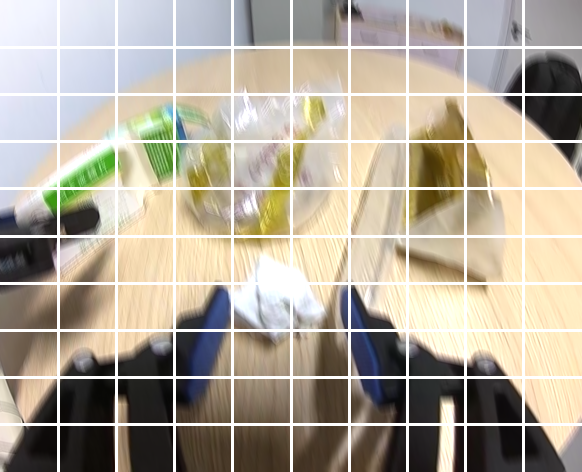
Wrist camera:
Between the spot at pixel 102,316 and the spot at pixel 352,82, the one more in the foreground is the spot at pixel 102,316.
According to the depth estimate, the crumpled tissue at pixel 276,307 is 120 millimeters from the camera.
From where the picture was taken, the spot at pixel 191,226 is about 185 millimeters away.
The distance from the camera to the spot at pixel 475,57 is 1403 millimeters.
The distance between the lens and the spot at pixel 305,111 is 152 millimeters.
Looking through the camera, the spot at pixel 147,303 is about 147 millimeters away.
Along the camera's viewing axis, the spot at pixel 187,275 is 160 millimeters out.
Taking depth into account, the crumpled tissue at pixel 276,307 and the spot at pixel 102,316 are 115 millimeters apart.
